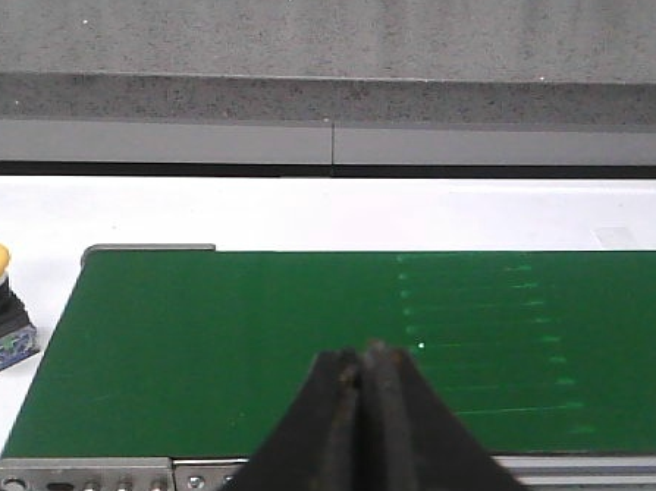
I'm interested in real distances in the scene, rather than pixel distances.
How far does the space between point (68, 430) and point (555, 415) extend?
226 millimetres

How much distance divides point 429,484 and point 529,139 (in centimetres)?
58.5

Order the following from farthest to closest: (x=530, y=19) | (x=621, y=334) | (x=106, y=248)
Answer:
1. (x=530, y=19)
2. (x=106, y=248)
3. (x=621, y=334)

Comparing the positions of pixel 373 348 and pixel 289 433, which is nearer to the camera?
pixel 289 433

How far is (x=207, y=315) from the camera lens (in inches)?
15.70

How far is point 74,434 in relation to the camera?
0.334 m

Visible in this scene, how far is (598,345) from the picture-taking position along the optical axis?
379mm

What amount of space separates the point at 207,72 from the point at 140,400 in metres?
0.317

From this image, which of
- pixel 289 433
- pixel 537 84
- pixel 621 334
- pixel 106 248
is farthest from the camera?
pixel 537 84

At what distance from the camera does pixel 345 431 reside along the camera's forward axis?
0.301 feet

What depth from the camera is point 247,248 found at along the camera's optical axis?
1.833 ft

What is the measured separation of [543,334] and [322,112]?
0.967 feet

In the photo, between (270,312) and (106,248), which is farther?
(106,248)

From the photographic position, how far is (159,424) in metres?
0.338

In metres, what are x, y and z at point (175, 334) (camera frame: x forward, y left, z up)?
(0.386, 0.081, -0.047)

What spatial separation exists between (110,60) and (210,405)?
35.9cm

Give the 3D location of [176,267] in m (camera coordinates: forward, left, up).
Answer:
(0.432, 0.090, -0.013)

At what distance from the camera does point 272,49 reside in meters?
0.625

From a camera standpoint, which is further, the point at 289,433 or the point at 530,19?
the point at 530,19

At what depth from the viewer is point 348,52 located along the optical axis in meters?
0.621

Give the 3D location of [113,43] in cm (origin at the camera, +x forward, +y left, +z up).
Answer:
(62.8, 18.4, 17.5)

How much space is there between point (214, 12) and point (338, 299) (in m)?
0.400

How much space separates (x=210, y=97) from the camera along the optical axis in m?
0.593
